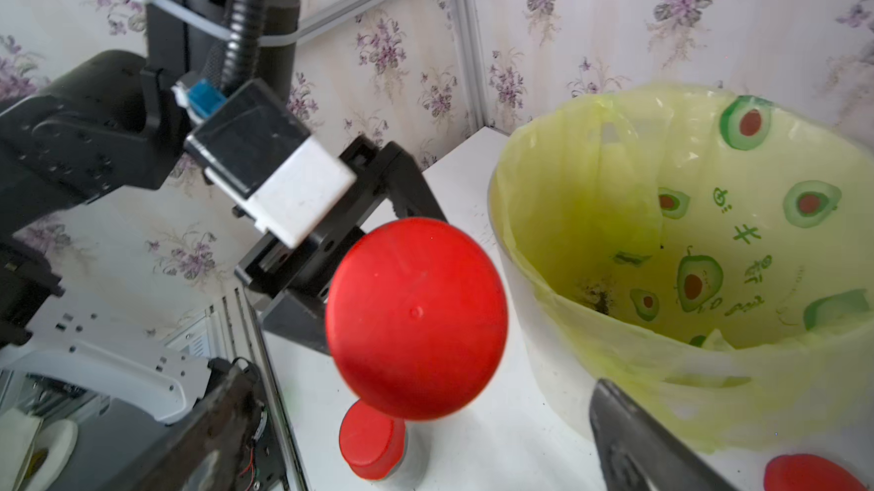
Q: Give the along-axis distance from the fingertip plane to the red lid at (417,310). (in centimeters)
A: About 2.6 cm
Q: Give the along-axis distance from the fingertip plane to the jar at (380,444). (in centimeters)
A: About 14.7 cm
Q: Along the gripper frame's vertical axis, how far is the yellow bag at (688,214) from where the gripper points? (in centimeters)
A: Down: 8.0 cm
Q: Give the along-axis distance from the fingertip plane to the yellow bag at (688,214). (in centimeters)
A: About 26.0 cm
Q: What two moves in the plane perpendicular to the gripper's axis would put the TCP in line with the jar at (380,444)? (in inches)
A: Left: 1.5 in / down: 10.8 in
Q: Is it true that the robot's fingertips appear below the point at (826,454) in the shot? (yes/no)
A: No
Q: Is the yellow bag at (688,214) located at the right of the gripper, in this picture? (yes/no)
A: Yes
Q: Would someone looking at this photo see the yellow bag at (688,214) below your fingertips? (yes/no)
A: No
